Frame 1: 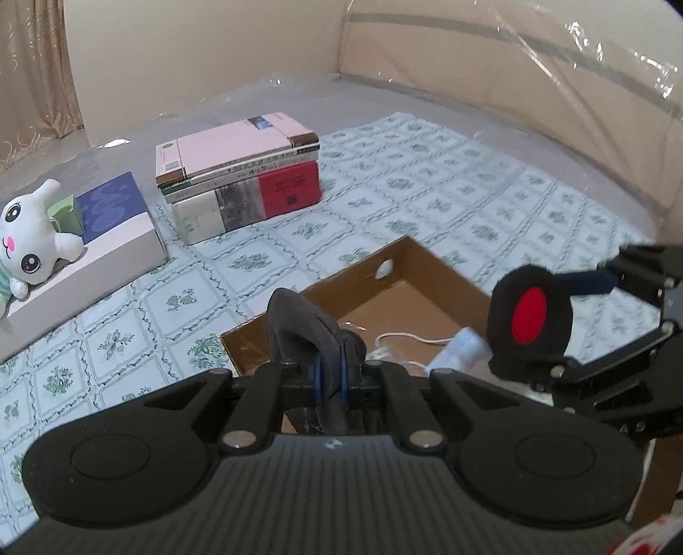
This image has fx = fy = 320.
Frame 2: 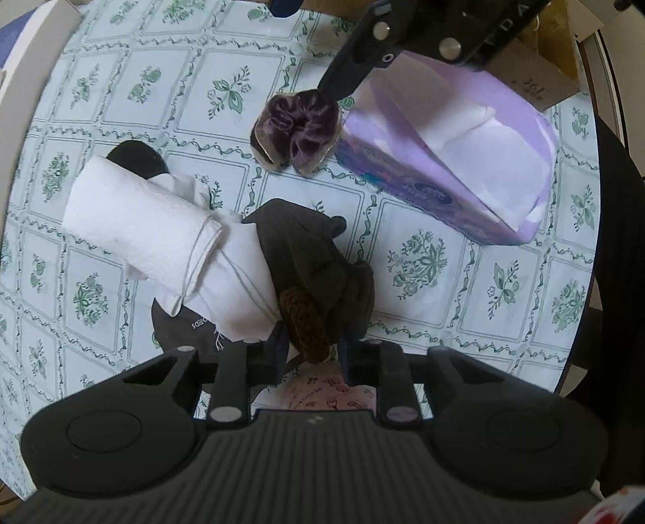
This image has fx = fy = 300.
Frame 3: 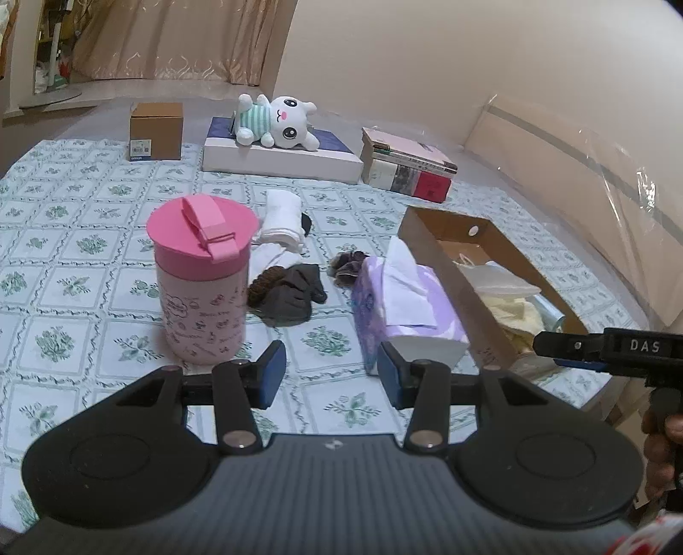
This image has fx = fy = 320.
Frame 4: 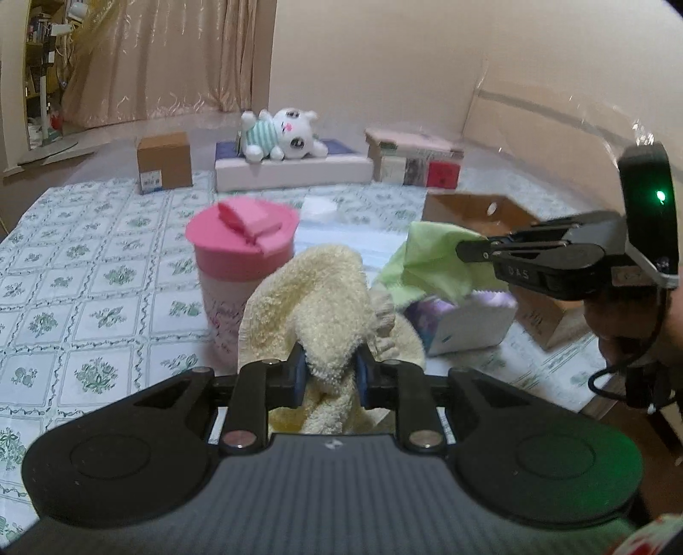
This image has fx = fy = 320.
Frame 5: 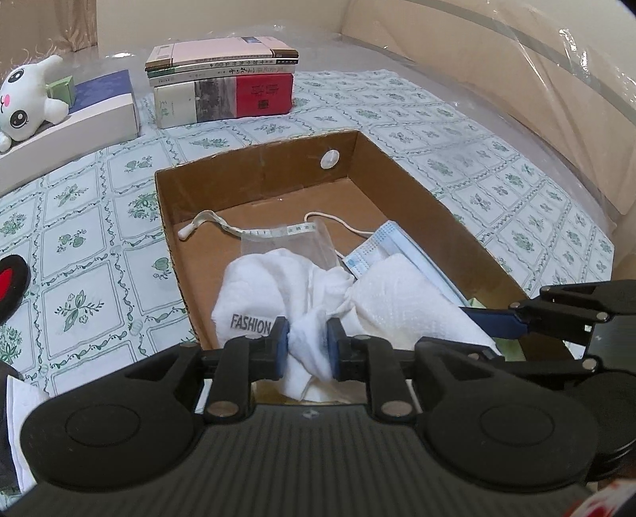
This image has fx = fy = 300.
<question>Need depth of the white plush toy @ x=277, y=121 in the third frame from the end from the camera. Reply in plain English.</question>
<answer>Roughly 60.6 cm.</answer>
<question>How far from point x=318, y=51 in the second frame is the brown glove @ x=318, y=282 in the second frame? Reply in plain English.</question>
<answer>That's roughly 18.8 cm.</answer>
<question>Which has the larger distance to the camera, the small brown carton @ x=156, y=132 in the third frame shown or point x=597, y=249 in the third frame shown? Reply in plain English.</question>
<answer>It's point x=597, y=249 in the third frame shown.</answer>
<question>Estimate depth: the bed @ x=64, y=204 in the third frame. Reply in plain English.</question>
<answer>Maybe 38.9 cm.</answer>
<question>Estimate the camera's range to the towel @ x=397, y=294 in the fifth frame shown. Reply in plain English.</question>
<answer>Roughly 17.7 cm from the viewpoint.</answer>
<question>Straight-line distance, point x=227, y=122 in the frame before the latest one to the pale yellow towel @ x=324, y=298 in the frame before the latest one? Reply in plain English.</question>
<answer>Approximately 170.7 cm.</answer>
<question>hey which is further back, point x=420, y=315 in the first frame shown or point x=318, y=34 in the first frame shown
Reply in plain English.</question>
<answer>Point x=318, y=34 in the first frame shown is further away.</answer>
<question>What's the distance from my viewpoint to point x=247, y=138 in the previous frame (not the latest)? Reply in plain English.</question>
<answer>Close to 62.2 cm.</answer>
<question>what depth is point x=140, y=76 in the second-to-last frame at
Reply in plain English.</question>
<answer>That's 151.7 cm.</answer>
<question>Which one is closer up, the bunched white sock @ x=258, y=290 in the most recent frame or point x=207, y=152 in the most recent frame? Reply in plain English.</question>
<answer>It's the bunched white sock @ x=258, y=290 in the most recent frame.</answer>
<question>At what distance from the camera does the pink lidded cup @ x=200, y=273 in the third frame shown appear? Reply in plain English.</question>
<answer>Around 21.9 cm.</answer>
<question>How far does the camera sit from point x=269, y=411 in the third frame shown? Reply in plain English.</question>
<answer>26.3 cm or so.</answer>
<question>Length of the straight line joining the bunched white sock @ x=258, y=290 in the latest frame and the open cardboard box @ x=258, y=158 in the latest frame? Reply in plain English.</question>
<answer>It's about 15.6 cm.</answer>
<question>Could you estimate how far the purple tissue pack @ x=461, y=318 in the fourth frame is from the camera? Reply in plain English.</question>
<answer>It's about 28.6 cm away.</answer>
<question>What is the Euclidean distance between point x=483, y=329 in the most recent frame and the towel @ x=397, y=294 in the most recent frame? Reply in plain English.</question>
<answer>Around 6.1 cm, point to point.</answer>
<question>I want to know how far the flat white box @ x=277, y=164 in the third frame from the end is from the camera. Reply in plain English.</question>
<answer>Its depth is about 64.6 cm.</answer>
